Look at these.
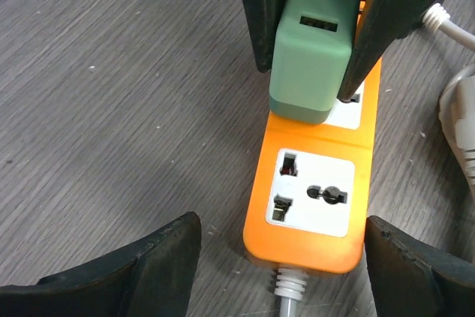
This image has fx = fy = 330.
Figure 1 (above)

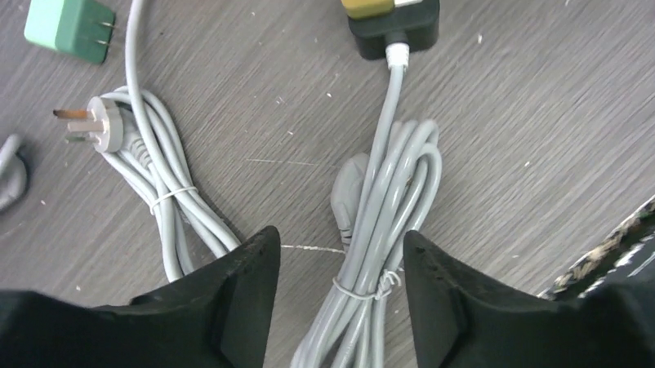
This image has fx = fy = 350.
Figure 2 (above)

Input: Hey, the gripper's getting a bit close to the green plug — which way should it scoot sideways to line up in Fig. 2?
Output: Left.
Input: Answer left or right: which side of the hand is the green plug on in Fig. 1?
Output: Right.
